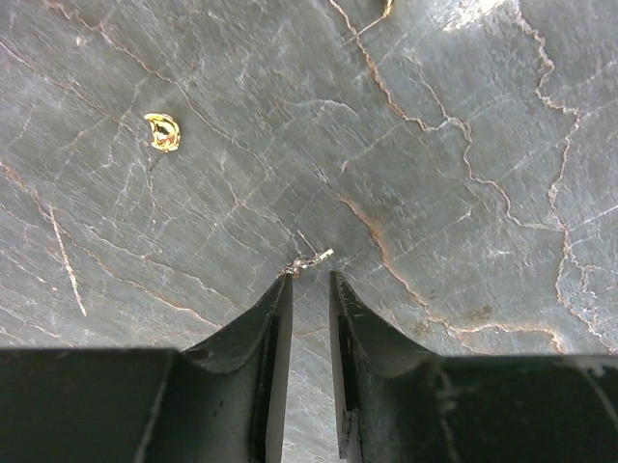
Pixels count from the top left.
1. Compare the depth of the surface at (277, 311) and the surface at (187, 267). Which is farther? Format: JSON
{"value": "surface at (187, 267)"}
2. Compare the depth of the surface at (283, 235) and the surface at (9, 245). Which is farther? Format: JSON
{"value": "surface at (9, 245)"}
3. Compare the depth of the surface at (497, 280) and the surface at (218, 118). Which is farther? Format: JSON
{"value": "surface at (497, 280)"}
4. how far away is the surface at (309, 166) from the camera in this shot
Report lengths in mm. Roughly is fine. Format: JSON
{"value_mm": 123}
5. what is distance between the surface at (277, 311) and the surface at (309, 166)
Report lengths in mm. Roughly is fine. Format: JSON
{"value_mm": 47}
